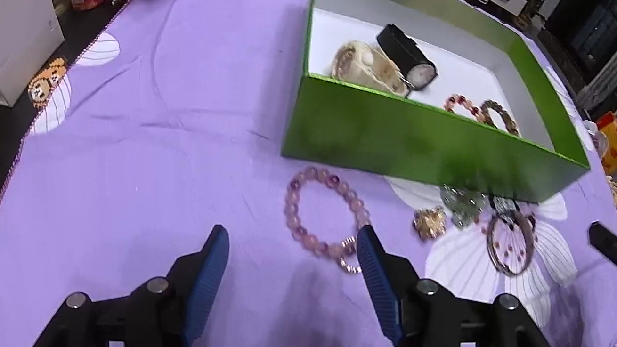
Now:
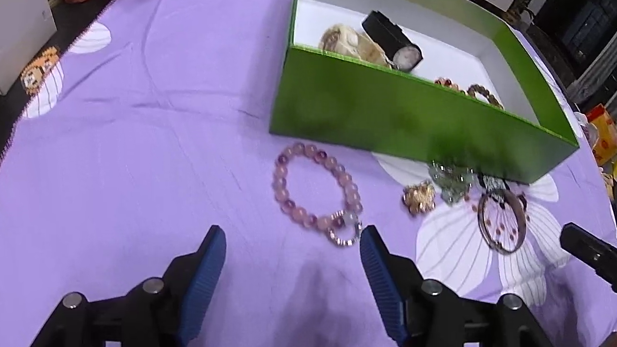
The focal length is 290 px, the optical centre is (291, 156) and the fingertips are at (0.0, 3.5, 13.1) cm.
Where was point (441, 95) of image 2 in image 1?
[455, 121]
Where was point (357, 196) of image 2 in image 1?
[368, 222]
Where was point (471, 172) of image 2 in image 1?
[482, 196]
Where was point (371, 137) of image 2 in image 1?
[383, 160]
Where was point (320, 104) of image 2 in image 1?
[333, 128]
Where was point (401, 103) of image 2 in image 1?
[414, 128]
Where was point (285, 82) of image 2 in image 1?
[299, 109]
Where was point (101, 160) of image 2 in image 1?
[111, 181]
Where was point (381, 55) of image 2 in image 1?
[396, 72]
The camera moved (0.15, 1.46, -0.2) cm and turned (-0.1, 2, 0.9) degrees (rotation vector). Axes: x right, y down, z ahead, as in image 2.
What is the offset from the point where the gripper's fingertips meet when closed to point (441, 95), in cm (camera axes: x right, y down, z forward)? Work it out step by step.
Same point in image 1: (455, 121)
Lens distortion: too large to triangulate
Estimated depth ≈ 14.6 cm
Right of the camera ≈ 8.5 cm
Down from the camera ≈ -3.5 cm
From the fingertips = (right, down, depth) − fingertips = (8.5, -3.5, 14.6) − (0.0, 3.5, 13.1) = (8.5, -7.0, 1.5) cm
Is that point where the fingertips would close? no
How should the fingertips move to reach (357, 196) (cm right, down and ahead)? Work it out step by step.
Same point in image 1: (368, 222)
Lens distortion: small
Without the rotation = (368, 222) rotated by (0.1, -2, -0.9) degrees = (358, 220)
Disparity in y = 220 − 196 = 24 px
Pixels from centre = 220 − 156 = 64 px
Depth = (focal length × move down − pixels from centre × move ahead) / disparity = (290 × 1.46 − 64 × (-0.2)) / 24 = (423.4 − (-12.8)) / 24 = 436.2 / 24 = 18.2 cm
Right of the camera = (x − centre x) × depth / focal length = (357 − 291) × 18.2 / 290 = 4.1 cm
Down from the camera = (y − centre y) × depth / focal length = (196 − 156) × 18.2 / 290 = 2.5 cm
From the fingertips = (right, down, depth) − fingertips = (4.1, 2.5, 18.2) − (0.0, 3.5, 13.1) = (4.1, -1.0, 5.1) cm
Is that point where the fingertips would close? no
